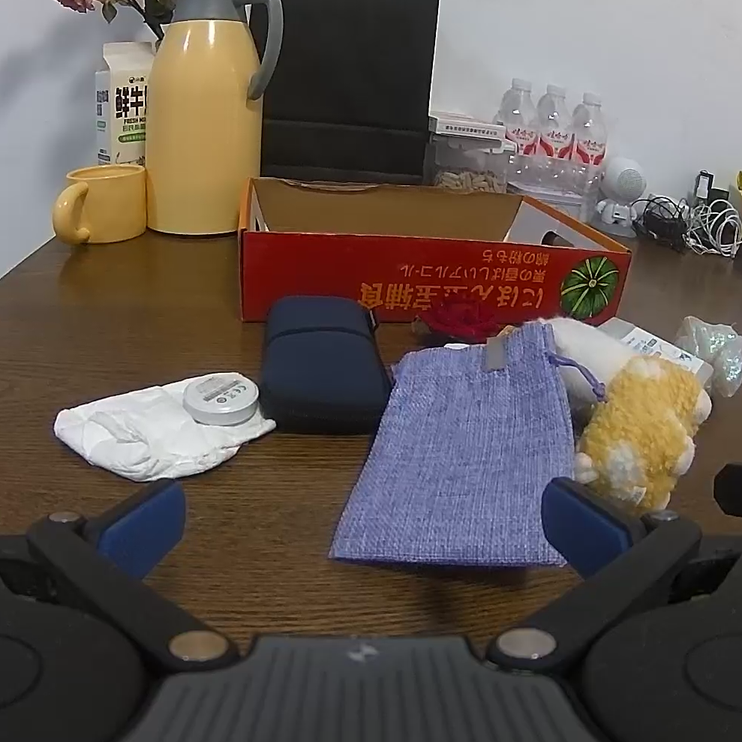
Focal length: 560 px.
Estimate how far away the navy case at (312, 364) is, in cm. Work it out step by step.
Real size ≈ 6.9 cm
Endpoints: (263, 362), (385, 368)
Apparent size = sqrt((385 - 263)^2 + (368 - 362)^2) = 122 px
Distance = focal length * real size / apparent size = 560 * 6.9 / 122 = 31.7 cm
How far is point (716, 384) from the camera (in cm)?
34.2
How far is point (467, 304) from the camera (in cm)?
39.2
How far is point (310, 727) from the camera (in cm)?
4.6
